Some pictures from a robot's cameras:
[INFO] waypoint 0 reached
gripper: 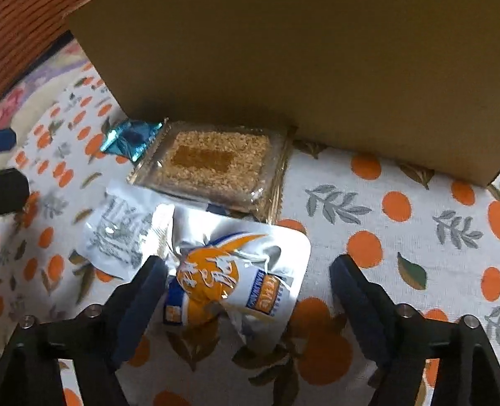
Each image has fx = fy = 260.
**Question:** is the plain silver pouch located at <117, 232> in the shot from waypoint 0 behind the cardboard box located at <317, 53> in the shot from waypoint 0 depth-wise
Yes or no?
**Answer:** Yes

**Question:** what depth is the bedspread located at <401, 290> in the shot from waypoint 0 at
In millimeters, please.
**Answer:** 108 millimetres

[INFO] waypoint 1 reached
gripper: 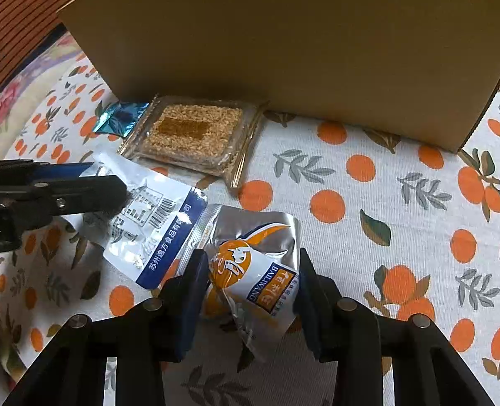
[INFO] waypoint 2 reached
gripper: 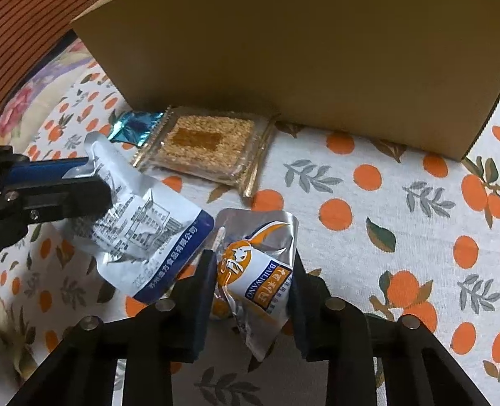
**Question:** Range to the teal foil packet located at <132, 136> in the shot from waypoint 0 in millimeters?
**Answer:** 186 millimetres

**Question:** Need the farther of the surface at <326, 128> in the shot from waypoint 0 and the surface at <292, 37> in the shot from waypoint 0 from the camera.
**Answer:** The surface at <326, 128> in the shot from waypoint 0

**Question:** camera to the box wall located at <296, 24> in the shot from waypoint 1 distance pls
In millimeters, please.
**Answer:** 101 millimetres

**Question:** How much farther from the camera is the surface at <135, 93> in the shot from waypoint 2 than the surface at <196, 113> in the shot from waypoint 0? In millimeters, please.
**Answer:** 36 millimetres

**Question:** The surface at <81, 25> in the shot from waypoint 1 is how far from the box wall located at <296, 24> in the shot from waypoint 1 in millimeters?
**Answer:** 167 millimetres

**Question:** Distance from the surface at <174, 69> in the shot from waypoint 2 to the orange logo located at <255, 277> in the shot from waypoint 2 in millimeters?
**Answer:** 153 millimetres

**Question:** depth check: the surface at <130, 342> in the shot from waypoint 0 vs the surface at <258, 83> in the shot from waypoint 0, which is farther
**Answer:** The surface at <258, 83> in the shot from waypoint 0

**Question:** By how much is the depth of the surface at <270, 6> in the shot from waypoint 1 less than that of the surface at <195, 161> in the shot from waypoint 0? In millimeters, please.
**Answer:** 53 millimetres

